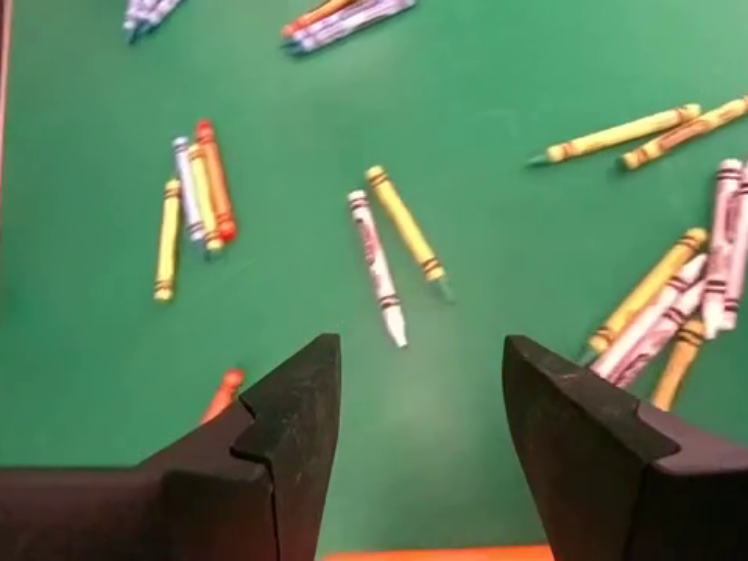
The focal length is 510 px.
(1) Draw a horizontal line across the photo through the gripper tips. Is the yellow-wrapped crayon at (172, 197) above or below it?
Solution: Above
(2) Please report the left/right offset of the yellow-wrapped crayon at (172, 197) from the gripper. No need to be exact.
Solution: 6 in left
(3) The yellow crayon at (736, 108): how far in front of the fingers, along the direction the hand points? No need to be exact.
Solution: 7 in
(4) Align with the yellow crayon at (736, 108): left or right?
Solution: Right
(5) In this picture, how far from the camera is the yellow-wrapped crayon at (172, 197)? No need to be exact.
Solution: 12 in
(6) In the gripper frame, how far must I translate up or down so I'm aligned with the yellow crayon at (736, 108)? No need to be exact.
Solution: 2 in up
